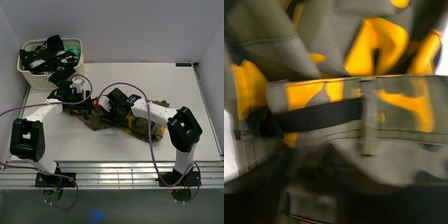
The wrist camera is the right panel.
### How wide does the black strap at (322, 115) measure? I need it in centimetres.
roughly 1.5 centimetres

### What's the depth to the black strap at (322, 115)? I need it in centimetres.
12.4 centimetres from the camera.

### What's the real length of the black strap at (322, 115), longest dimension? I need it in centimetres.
It measures roughly 5.4 centimetres.

